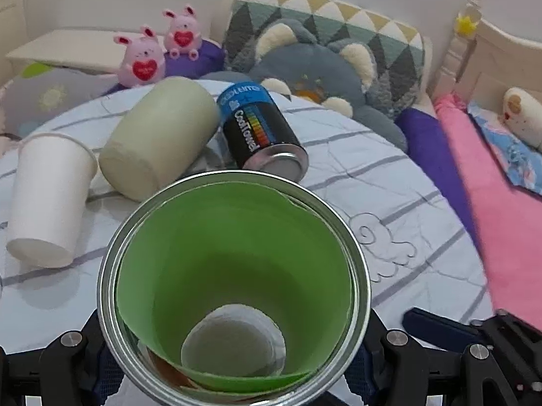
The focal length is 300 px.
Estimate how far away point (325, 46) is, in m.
0.780
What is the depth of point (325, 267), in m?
0.084
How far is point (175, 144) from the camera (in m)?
0.244
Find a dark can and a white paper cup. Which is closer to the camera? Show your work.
Dark can: at (261, 140), depth ~ 24.3 cm
White paper cup: at (56, 170), depth ~ 19.4 cm
Compare the depths: 19.4 < 24.3
Answer: white paper cup
